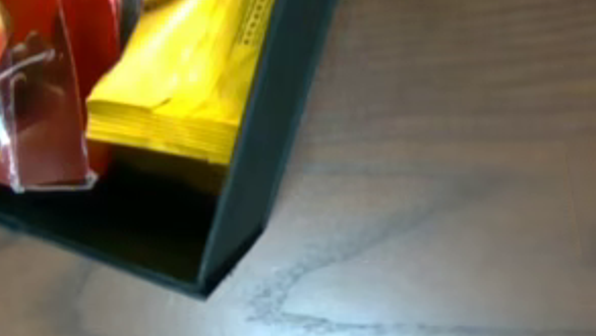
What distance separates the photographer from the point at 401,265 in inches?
10.36

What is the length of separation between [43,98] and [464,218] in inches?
6.20

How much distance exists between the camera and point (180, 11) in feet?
0.61

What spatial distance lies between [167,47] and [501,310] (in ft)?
0.54

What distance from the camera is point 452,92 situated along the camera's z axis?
0.822 ft

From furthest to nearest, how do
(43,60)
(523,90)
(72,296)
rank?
(72,296) > (523,90) > (43,60)

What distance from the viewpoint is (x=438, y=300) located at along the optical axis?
0.26m

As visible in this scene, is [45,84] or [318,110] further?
[318,110]

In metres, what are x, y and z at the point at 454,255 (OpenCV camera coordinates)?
(0.062, 0.035, 0.259)

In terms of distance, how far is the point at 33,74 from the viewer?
18.9cm

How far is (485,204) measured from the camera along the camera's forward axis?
0.26 meters

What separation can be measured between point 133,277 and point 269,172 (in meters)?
0.09

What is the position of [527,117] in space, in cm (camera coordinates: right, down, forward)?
(8.5, -1.8, 24.7)

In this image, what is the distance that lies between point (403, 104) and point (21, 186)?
0.454 feet

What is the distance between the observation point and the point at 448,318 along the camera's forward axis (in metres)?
0.26

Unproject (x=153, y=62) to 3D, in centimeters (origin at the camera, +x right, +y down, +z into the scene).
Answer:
(-4.1, -2.9, 18.9)

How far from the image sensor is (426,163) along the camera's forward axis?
10.07 inches

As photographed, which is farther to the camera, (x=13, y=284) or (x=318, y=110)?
(x=13, y=284)

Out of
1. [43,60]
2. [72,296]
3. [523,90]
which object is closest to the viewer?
[43,60]

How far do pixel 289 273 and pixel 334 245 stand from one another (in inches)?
0.89

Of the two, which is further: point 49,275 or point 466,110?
point 49,275

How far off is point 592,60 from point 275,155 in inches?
4.68

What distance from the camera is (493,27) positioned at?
24.5 cm
